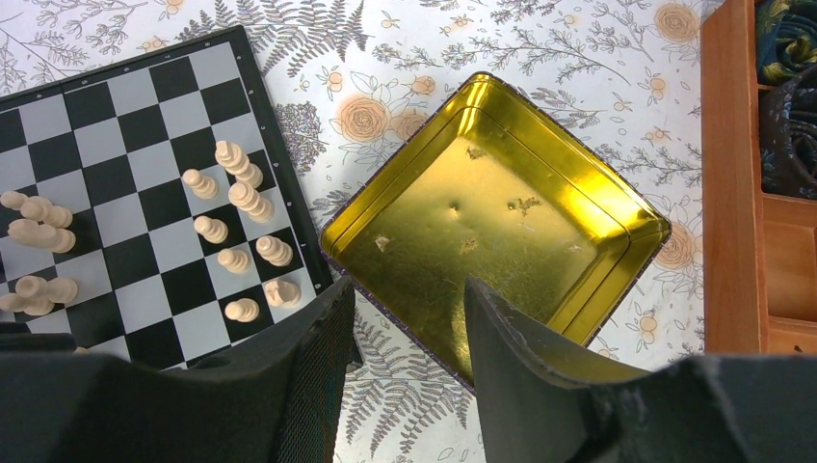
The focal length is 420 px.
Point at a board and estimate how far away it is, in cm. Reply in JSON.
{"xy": [106, 132], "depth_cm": 30.6}
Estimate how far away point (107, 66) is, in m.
0.316
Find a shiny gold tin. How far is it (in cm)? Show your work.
Position in the image: (494, 203)
Edges: (413, 334), (579, 142)
Apparent span = sqrt((579 - 413)^2 + (334 - 142)^2) = 254 px
Actual span ≈ 17.6 cm
Depth = focal length * actual span / apparent span = 420 * 17.6 / 254 = 29.1 cm
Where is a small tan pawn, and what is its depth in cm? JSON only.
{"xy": [242, 311], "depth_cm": 26.2}
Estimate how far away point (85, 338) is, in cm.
27.6
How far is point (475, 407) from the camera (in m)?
0.294
